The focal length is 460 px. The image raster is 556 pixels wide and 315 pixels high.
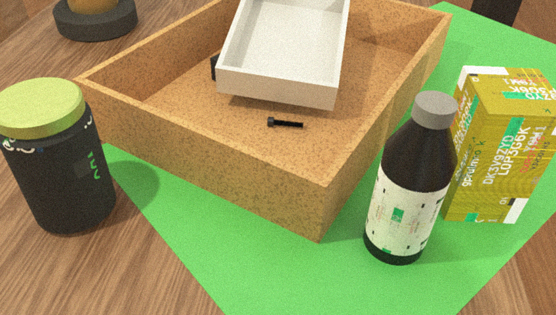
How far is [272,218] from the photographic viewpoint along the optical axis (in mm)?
438

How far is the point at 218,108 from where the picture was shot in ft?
1.883

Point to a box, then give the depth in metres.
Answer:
[499,142], 0.382 metres

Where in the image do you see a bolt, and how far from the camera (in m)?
[282, 123], 0.542 m

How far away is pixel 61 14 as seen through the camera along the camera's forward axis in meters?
0.690

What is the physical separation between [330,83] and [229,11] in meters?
0.243

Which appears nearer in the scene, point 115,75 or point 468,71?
point 468,71

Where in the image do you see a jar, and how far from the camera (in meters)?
[56, 154], 0.360 meters

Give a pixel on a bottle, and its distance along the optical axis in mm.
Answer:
(412, 181), 341 mm

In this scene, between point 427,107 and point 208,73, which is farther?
point 208,73

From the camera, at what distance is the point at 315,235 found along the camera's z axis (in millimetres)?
418

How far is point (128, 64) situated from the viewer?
1.753ft

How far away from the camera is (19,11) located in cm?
153.5

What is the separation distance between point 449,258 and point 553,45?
50.8 centimetres

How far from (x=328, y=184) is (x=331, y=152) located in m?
0.144

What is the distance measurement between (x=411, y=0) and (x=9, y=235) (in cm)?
75.5

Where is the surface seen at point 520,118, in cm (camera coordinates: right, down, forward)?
(19.4, -3.1, 36.4)

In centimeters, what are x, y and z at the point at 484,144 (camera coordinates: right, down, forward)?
(17.4, -1.1, 38.3)

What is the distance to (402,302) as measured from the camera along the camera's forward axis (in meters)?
0.381

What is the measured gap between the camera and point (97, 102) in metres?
0.483
